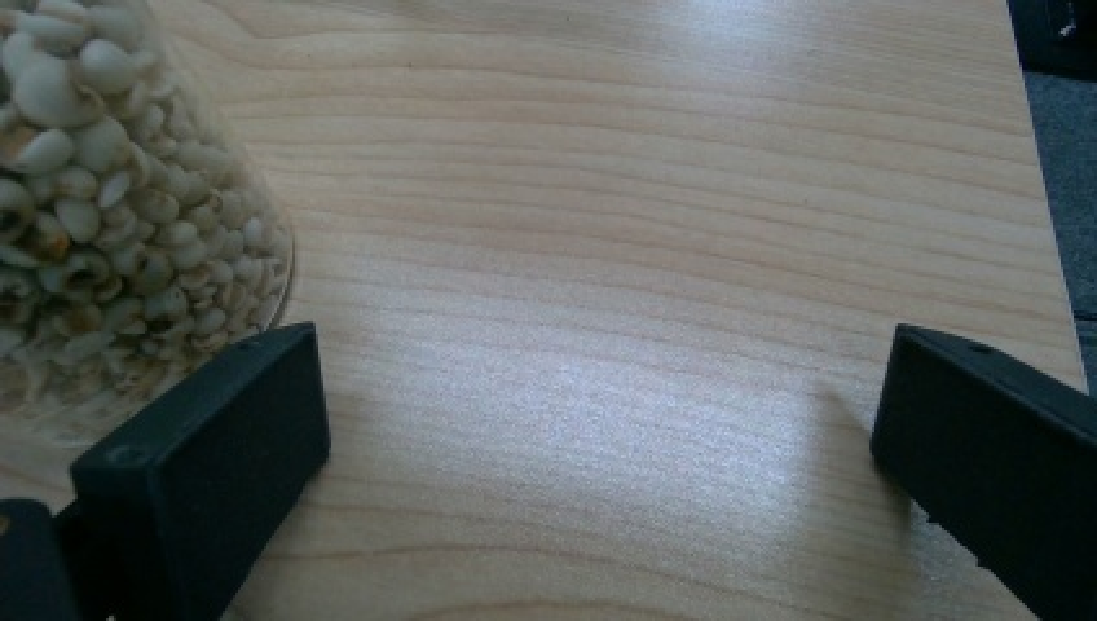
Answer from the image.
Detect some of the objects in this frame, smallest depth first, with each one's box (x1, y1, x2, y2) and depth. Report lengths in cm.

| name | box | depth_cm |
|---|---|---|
| white seed | [10, 60, 103, 129] | 6.2 |
| white seed | [16, 13, 91, 54] | 6.4 |
| white seed | [54, 197, 101, 243] | 6.7 |
| white seed | [72, 116, 132, 173] | 6.7 |
| white seed | [78, 39, 137, 96] | 6.7 |
| white seed | [96, 171, 132, 210] | 6.9 |
| white seed | [52, 305, 103, 339] | 7.3 |
| clear jar | [0, 0, 292, 445] | 7.5 |
| white seed | [132, 189, 179, 225] | 7.5 |
| white seed | [62, 331, 114, 362] | 7.6 |
| white seed | [127, 248, 173, 295] | 7.9 |
| white seed | [155, 220, 197, 246] | 8.1 |
| white seed | [142, 287, 189, 321] | 8.3 |
| white seed | [171, 241, 207, 272] | 8.4 |
| white seed | [217, 230, 243, 261] | 9.2 |

